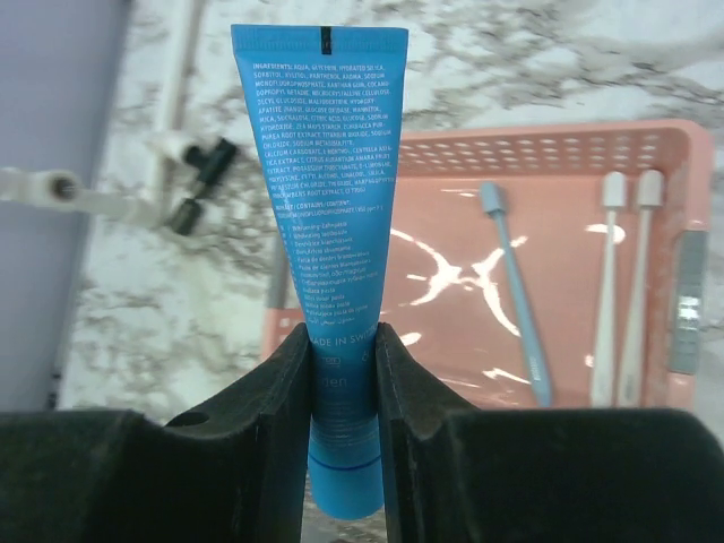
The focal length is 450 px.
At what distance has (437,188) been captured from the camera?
402mm

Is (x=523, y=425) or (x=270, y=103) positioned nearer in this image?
(x=523, y=425)

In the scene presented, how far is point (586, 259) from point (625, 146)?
0.298ft

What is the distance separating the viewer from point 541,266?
0.353 meters

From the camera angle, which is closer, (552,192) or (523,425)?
(523,425)

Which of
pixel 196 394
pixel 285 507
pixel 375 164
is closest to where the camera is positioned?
pixel 285 507

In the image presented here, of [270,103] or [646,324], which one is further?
[646,324]

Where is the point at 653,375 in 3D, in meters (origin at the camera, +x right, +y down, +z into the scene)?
(0.188, 0.066, 0.286)

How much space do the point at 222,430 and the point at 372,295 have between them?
0.210 ft

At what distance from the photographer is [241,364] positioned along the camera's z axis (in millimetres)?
492

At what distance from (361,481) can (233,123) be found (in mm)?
494

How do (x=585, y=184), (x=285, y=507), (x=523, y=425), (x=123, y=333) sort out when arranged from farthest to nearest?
(x=123, y=333) > (x=585, y=184) > (x=285, y=507) > (x=523, y=425)

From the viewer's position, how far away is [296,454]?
10.3 centimetres

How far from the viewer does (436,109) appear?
0.413m

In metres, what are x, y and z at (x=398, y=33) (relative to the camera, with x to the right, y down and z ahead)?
(0.008, -0.062, 0.112)

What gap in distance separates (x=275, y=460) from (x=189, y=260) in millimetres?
511

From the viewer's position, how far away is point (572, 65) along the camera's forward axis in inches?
14.19

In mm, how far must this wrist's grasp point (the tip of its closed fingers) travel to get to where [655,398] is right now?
229

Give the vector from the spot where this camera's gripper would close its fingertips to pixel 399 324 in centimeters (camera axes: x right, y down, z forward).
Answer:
(3.7, 2.6, 25.8)

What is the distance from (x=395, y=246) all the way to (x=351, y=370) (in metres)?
0.299

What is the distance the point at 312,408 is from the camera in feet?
0.427

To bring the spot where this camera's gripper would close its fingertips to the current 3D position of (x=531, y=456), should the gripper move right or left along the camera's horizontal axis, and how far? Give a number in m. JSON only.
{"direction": "right", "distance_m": 0.018}

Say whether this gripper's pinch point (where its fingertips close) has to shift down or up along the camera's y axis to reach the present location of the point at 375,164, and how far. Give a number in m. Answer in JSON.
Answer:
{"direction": "up", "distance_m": 0.048}

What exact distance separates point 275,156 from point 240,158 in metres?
0.444

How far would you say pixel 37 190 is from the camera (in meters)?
0.423

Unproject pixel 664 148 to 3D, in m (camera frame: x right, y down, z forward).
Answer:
(0.187, -0.079, 0.274)

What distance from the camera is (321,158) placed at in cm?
11.1
